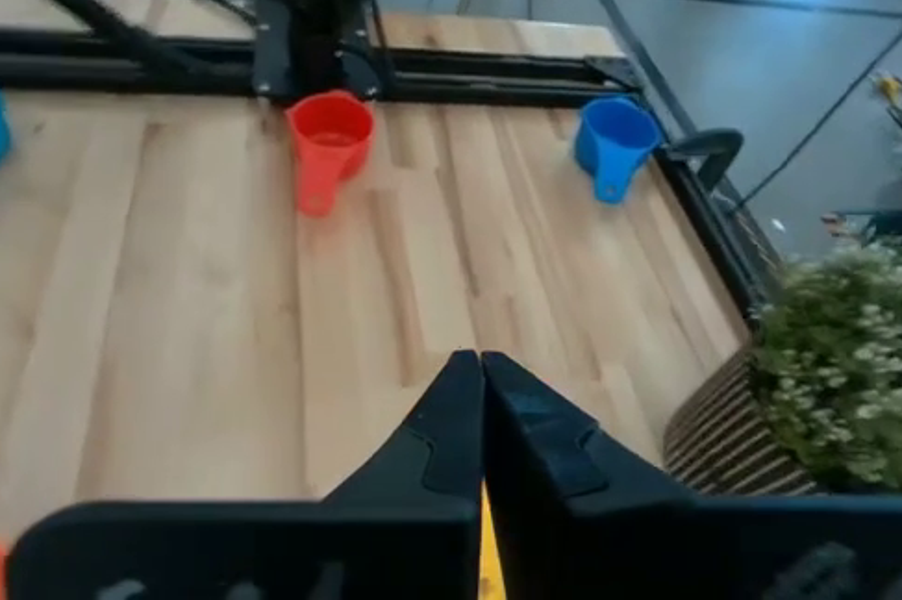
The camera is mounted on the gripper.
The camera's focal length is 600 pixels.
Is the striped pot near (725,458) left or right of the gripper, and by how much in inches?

Probably 6.8 in right.

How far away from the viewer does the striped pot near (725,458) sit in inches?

Around 14.6 in.

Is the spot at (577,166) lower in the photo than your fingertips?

No.

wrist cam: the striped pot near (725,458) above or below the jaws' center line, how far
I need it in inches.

About 7.2 in down.

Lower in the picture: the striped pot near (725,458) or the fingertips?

In the picture, the striped pot near (725,458) appears lower than the fingertips.

